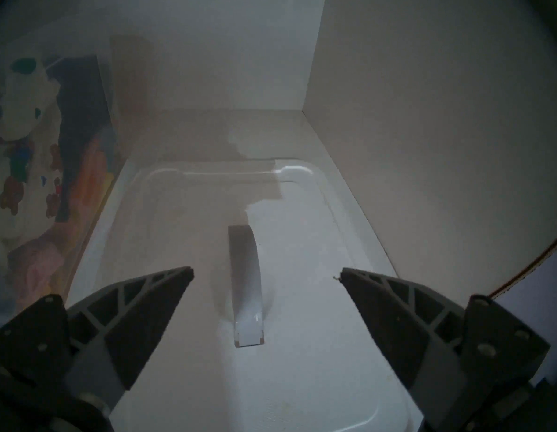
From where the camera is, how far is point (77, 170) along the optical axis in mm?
215

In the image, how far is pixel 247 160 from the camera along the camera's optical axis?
385mm

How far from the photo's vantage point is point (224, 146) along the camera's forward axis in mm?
405

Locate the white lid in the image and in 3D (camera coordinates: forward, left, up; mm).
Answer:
(298,383), at (183, -18, -144)

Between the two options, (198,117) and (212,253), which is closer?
(212,253)

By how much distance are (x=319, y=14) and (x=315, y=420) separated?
2.032 feet

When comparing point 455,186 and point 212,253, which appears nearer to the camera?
point 455,186

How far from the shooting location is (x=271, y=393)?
17.6 centimetres

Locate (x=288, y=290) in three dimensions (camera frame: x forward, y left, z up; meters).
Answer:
(0.240, -0.011, -0.078)

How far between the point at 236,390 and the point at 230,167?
29.6 centimetres

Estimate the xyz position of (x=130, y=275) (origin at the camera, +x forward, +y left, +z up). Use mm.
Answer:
(223, 156, -63)

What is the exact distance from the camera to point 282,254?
26.8 centimetres

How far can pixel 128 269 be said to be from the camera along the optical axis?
0.227 meters

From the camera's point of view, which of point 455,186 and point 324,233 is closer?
point 455,186

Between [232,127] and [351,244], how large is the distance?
333 mm

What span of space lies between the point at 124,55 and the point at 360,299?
0.571m

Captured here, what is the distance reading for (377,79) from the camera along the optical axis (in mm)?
288

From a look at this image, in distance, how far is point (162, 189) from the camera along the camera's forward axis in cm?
31.0
